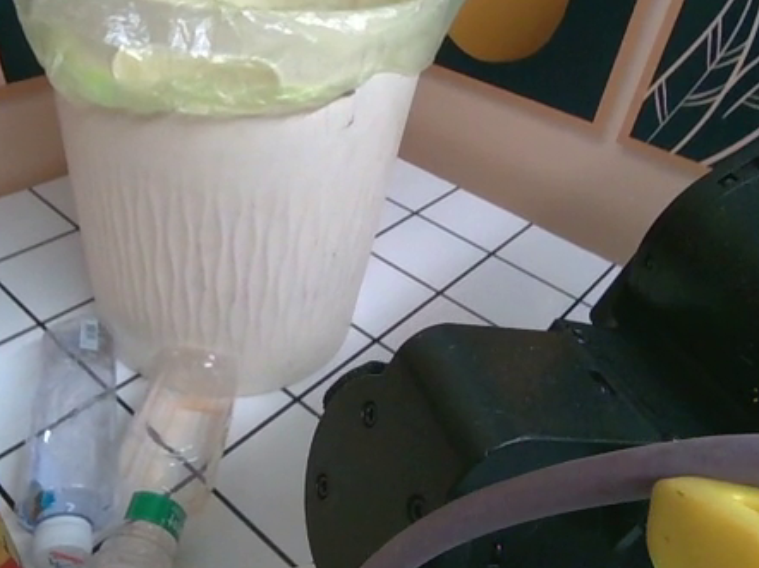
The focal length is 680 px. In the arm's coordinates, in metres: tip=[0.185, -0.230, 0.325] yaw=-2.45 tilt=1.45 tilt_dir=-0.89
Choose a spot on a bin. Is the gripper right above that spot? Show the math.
Bin: at (232, 131)
Going straight down, the gripper lands: below the image
Gap right in the image: about -0.040 m
Gap up in the image: about 0.285 m
Image right, in the arm's axes = (cos(yaw), sin(yaw)) = (cos(-2.45), sin(-2.45)) = (-0.770, -0.638)
Image up, in the arm's axes = (-sin(yaw), cos(yaw)) = (0.638, -0.770)
Move = gap right * image right + gap up * image up = -0.040 * (-0.770, -0.638) + 0.285 * (0.638, -0.770) = (0.213, -0.194) m
Goal = tip + move = (0.185, -0.230) + (0.213, -0.194) = (0.398, -0.424) m
Distance to move = sqrt(0.213^2 + (-0.194)^2) = 0.288 m
Lined up (within 0.02 m)? 0.288 >= 0.02, so no
